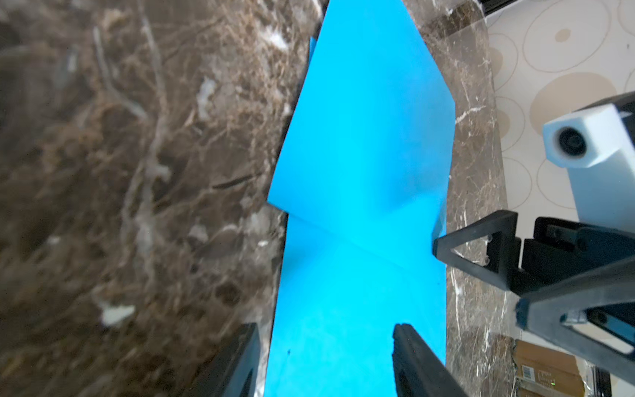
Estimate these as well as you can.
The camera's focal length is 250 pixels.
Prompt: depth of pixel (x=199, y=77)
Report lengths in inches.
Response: 3.6 inches

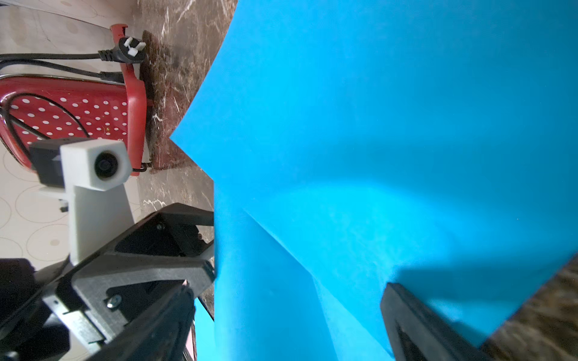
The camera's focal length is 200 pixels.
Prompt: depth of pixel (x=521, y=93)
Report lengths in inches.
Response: 2.4 inches

